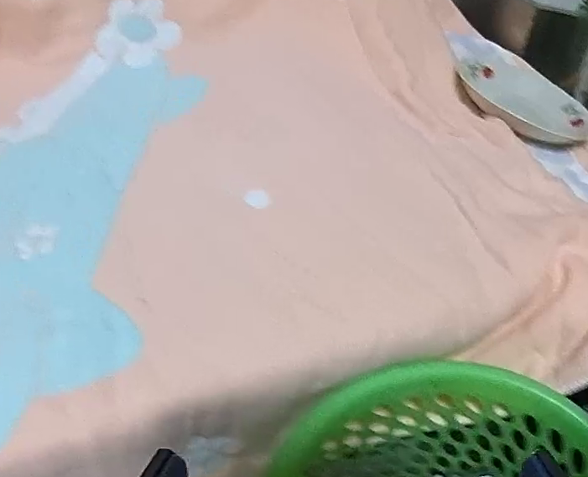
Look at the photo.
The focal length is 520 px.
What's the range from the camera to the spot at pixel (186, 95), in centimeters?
Roughly 52.0 centimeters from the viewpoint.
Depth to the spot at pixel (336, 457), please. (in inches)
Around 12.9 inches.
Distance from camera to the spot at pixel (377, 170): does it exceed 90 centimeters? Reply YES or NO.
NO.
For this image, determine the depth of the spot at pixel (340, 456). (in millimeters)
Its depth is about 330 millimeters.
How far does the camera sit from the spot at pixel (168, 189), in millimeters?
Around 400 millimeters.
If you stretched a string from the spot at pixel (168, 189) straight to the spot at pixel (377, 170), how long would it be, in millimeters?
I'd say 175 millimeters.
